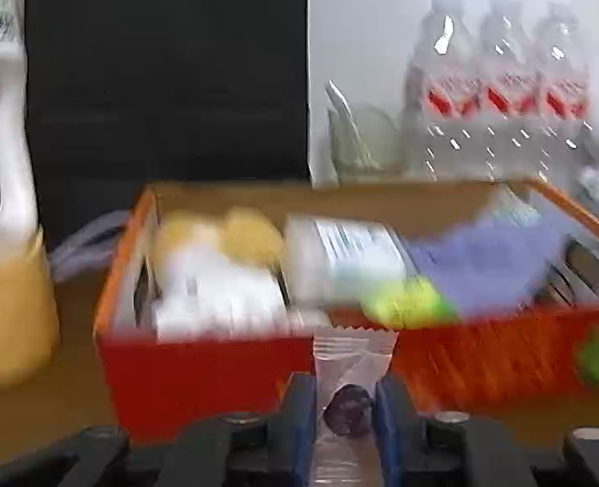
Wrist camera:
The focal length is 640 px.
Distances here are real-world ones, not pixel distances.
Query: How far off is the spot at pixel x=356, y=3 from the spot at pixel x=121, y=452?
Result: Measured in 3D, the distance from the spot at pixel x=121, y=452 to the spot at pixel x=356, y=3 is 588 mm.
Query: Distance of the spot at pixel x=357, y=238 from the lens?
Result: Measured from the camera, the spot at pixel x=357, y=238 is 457 mm away.
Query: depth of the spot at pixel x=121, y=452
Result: Relative to the camera, the spot at pixel x=121, y=452 sits at a depth of 89 mm.
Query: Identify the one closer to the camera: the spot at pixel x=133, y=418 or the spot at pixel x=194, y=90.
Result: Of the spot at pixel x=133, y=418 and the spot at pixel x=194, y=90, the one in front from the camera's view is the spot at pixel x=133, y=418.
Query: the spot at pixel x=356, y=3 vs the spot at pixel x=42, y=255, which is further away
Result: Between the spot at pixel x=42, y=255 and the spot at pixel x=356, y=3, the one that lies farther from the camera is the spot at pixel x=356, y=3.
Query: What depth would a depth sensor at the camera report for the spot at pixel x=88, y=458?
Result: The spot at pixel x=88, y=458 sits 86 mm from the camera.
